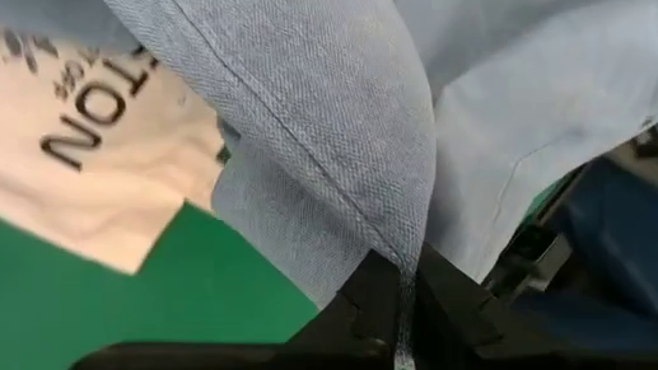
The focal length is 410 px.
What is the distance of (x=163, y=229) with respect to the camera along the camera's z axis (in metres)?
0.327

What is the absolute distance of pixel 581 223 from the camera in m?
0.671

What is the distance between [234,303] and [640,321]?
637 millimetres

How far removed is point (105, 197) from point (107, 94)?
0.248ft

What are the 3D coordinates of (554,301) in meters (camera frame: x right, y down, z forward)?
(0.351, 0.182, 0.618)

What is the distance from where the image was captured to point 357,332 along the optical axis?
60 millimetres

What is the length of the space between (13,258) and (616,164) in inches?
31.97

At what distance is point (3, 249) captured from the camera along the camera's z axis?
0.296m

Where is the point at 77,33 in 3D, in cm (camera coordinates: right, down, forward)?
(-17.1, -10.3, 28.8)

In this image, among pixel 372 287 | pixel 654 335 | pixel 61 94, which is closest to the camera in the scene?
pixel 372 287

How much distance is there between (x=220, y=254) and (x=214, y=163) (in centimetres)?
7.5

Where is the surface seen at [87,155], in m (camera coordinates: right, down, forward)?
(-0.177, -0.021, 0.310)

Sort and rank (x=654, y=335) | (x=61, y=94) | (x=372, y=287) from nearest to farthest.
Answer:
(x=372, y=287), (x=61, y=94), (x=654, y=335)

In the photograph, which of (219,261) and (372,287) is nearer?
(372,287)

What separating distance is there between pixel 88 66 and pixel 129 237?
126 millimetres

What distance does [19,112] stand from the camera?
298 millimetres

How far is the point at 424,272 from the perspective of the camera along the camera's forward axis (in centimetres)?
8.3

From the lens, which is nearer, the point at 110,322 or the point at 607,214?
the point at 110,322

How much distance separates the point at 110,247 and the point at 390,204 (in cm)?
27.8

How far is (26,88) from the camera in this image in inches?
11.66

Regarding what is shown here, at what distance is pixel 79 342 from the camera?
1.018ft

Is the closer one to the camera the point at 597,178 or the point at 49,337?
the point at 49,337

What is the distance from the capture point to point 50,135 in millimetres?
303
